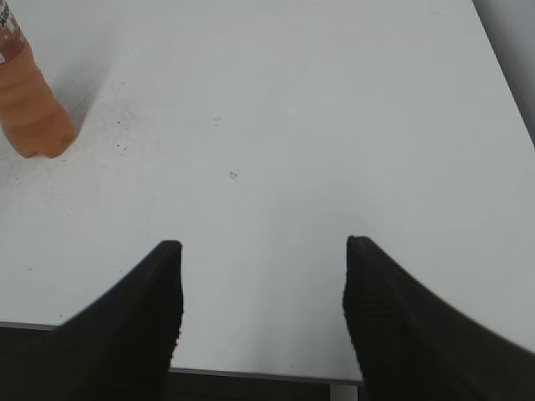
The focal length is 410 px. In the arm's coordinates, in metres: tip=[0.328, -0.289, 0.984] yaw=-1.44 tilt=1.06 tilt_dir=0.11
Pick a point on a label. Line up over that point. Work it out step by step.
Label: pixel (12, 38)
Where the gripper would land: (252, 399)
Gap right in the image ≈ -0.201 m
Gap up in the image ≈ 0.252 m
Image right, in the arm's axes = (cos(yaw), sin(yaw)) = (cos(-1.44), sin(-1.44)) = (0.130, -0.991)
Image up, in the arm's axes = (-sin(yaw), cos(yaw)) = (0.991, 0.130)
Move = gap right × image right + gap up × image up = -0.201 × (0.130, -0.991) + 0.252 × (0.991, 0.130) = (0.224, 0.232) m
Target = tip + move = (0.328, -0.289) + (0.224, 0.232) = (0.552, -0.057) m
Distance to move = √(0.224² + 0.232²) = 0.322 m
Already lined up (within 0.02 m)? 0.322 ≥ 0.02, so no
